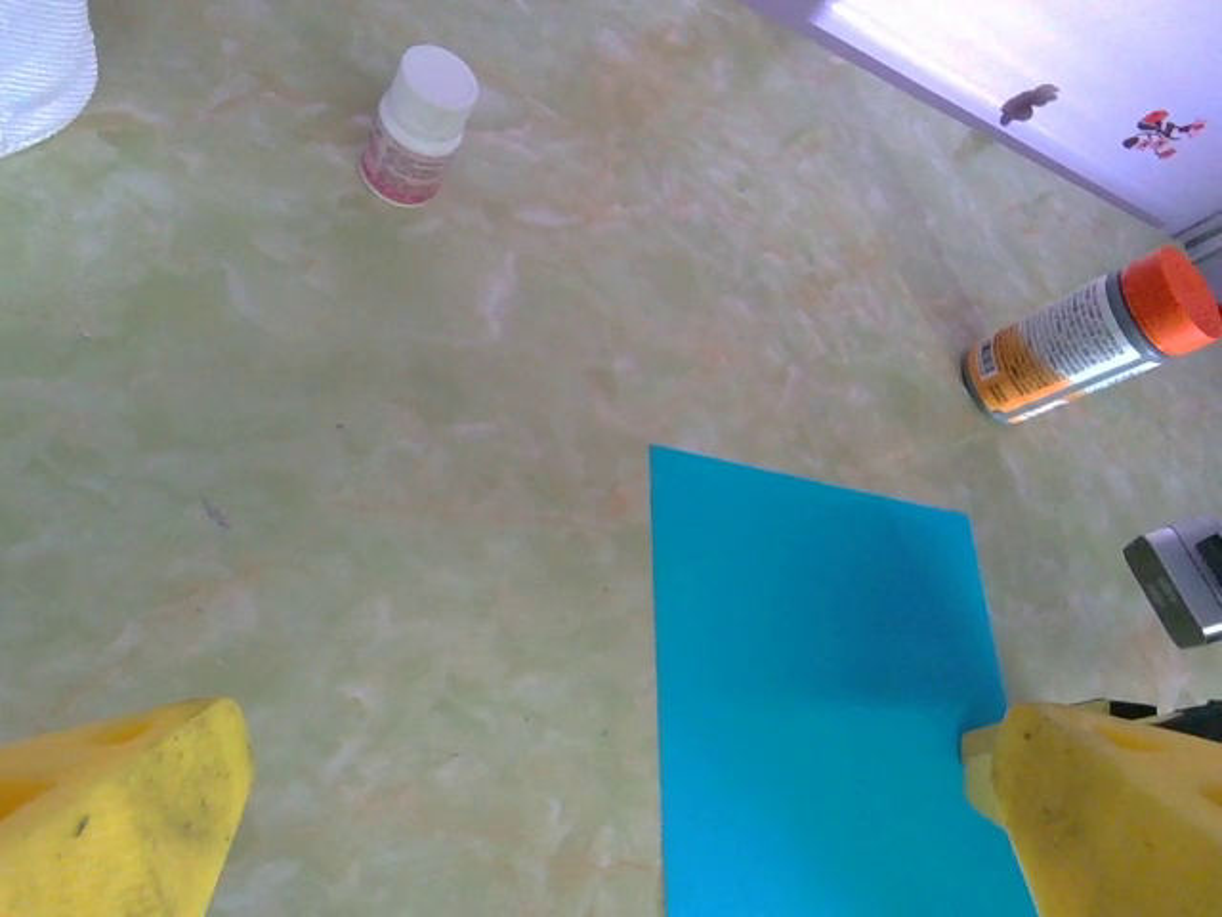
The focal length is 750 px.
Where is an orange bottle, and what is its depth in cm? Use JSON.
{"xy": [1138, 316], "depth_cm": 35.5}
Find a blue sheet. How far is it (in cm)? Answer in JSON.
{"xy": [829, 660], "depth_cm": 30.5}
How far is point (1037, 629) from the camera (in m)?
0.385
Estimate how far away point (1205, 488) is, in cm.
55.1
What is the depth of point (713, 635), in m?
0.280
